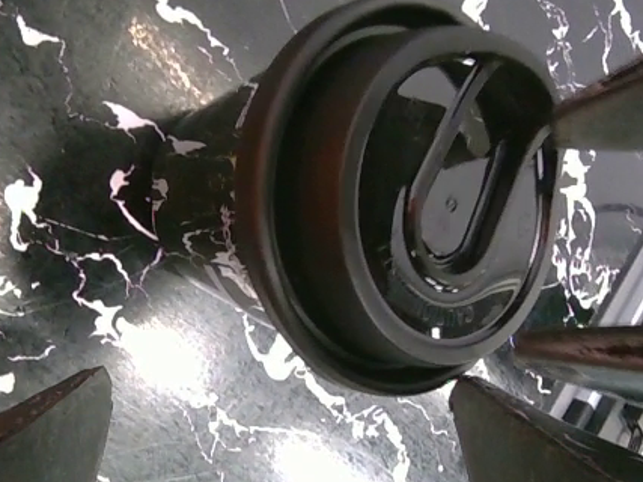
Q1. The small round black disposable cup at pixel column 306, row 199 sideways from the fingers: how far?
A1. right: 0.4cm

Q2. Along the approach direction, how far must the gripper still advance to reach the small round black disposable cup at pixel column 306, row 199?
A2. 0.6cm

